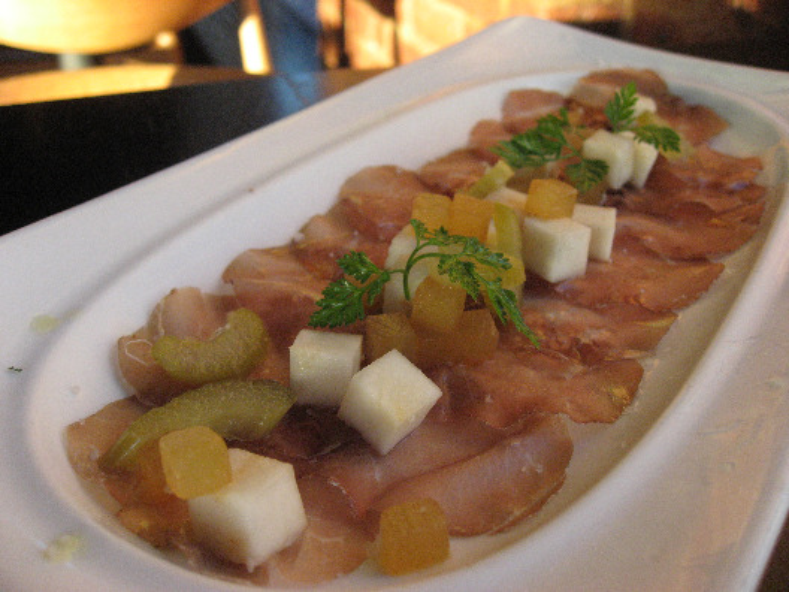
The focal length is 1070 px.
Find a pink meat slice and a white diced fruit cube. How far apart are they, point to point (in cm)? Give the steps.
Pink meat slice: pixel (495, 480), depth ~ 16.2 cm
White diced fruit cube: pixel (250, 510), depth ~ 14.5 cm
Difference in the image plane ~ 3.5 cm
Depth difference = 16.2 - 14.5 = 1.7 cm
Total distance = sqrt(difference in the image plane**2 + depth difference**2) = sqrt(3.5**2 + 1.7**2) = 3.9 cm
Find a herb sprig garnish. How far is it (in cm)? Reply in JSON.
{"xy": [447, 262], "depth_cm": 17.7}
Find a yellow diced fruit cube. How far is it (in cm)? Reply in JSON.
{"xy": [411, 537], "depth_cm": 14.6}
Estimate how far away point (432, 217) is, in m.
0.20
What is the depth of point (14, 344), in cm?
17.2
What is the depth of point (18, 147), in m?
0.24
